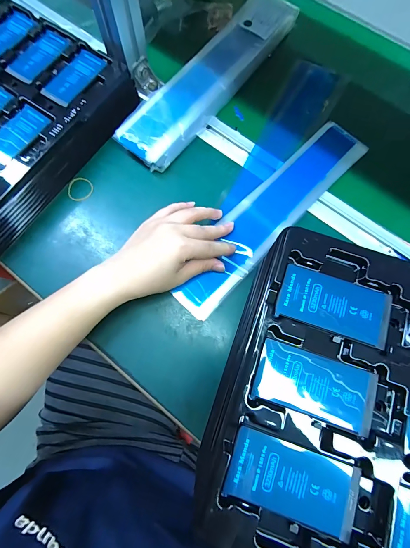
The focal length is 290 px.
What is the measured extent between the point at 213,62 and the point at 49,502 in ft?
1.66

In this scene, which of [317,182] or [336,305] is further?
[317,182]

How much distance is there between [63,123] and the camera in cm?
34.4

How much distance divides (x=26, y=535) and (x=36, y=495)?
3.3 cm

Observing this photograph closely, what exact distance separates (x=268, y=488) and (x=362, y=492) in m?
0.07

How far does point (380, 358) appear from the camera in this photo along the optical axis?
0.677 ft

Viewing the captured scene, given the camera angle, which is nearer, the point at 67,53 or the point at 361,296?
the point at 361,296

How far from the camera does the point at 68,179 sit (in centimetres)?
37.8

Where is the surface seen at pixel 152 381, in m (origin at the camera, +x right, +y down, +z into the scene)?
(-0.059, 0.121, 0.322)

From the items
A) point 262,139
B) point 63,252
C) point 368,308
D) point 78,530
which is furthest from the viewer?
point 262,139

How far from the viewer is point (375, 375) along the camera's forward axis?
0.21 metres

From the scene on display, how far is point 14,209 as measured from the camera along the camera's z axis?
33.8cm

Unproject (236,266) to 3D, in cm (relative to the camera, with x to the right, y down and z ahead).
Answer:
(3.9, -0.9, 34.7)

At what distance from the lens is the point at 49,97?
1.190 feet

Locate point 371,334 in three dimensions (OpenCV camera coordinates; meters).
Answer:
(0.126, 0.046, 0.217)

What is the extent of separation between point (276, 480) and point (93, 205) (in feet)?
1.15

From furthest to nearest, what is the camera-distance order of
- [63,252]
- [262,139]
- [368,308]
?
[262,139]
[63,252]
[368,308]

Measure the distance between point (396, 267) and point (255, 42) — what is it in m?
0.38

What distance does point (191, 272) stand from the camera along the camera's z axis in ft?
1.06

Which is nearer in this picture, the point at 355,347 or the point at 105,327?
the point at 355,347

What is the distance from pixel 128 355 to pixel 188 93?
1.145 ft

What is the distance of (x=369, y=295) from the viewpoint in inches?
8.89

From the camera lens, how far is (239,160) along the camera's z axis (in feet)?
1.29
